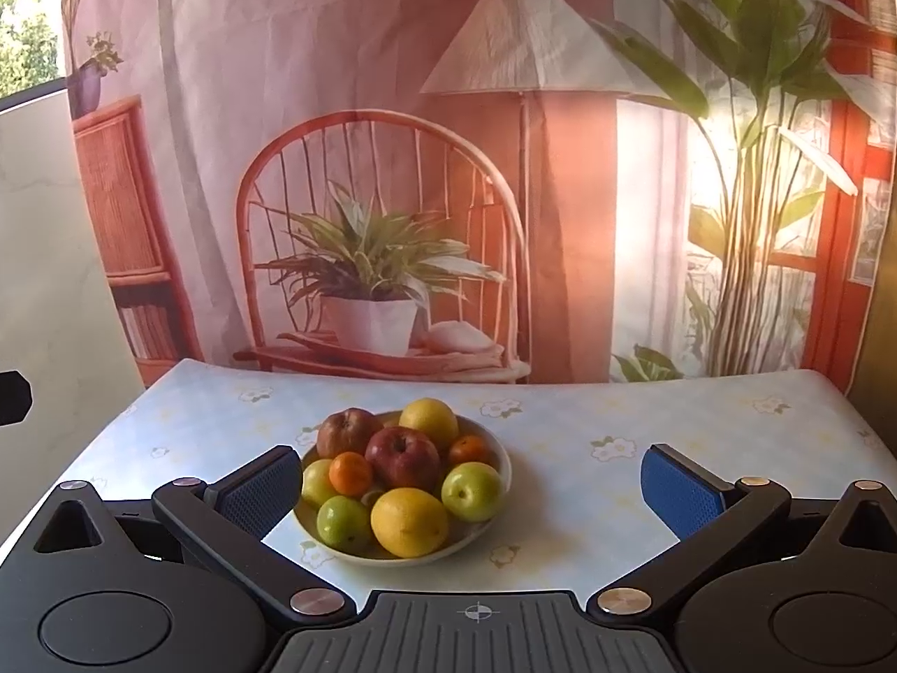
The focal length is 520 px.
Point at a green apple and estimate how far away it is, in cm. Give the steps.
Position in the image: (470, 489)
Opposite edges: (445, 477), (500, 505)
Size in the image = sqrt((500 - 445)^2 + (505 - 477)^2) = 62 px
Physical size: about 4.6 cm
Depth = focal length * physical size / size in the image = 520 * 4.6 / 62 = 38.6 cm
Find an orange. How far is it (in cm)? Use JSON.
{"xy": [350, 473], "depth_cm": 38.5}
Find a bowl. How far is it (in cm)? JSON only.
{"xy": [462, 533], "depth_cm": 38.2}
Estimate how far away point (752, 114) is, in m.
0.510
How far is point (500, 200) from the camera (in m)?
0.604
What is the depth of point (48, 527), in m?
0.061
